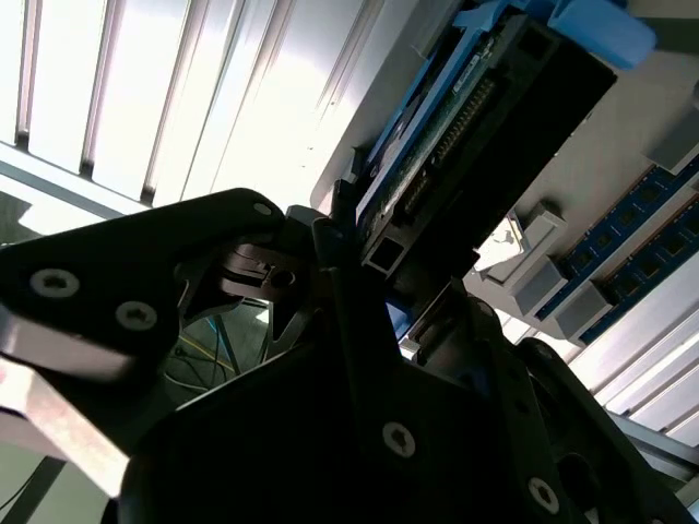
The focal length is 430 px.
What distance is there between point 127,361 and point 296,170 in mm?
211

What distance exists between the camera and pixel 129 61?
23.6 centimetres

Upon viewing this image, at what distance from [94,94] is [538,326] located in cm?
31.8

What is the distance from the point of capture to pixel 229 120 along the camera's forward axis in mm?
250

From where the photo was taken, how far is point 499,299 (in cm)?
28.9

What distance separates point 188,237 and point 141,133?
0.202 metres

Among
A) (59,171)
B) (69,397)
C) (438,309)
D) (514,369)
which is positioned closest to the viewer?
(69,397)

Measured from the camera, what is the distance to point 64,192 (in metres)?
0.279

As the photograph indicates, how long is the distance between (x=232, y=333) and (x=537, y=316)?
1294 mm

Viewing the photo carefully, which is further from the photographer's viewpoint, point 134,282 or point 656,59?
point 656,59

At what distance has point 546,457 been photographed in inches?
2.97

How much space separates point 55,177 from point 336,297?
0.267 m

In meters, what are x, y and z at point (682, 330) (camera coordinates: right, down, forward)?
(0.239, 0.050, 0.305)

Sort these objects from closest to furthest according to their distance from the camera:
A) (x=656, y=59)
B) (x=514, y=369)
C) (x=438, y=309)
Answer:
(x=514, y=369) < (x=438, y=309) < (x=656, y=59)

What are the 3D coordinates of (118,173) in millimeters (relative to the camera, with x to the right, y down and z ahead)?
(-145, -55, 270)

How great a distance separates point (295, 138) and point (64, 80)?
13.4 cm

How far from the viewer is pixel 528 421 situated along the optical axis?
0.082m

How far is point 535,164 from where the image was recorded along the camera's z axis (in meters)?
0.111

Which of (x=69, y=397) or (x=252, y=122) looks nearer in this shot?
(x=69, y=397)

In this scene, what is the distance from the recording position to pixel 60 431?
0.067 m

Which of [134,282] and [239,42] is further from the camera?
[239,42]

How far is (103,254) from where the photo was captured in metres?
0.077

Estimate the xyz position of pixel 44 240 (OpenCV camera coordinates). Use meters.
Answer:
(-0.053, -0.003, 0.074)
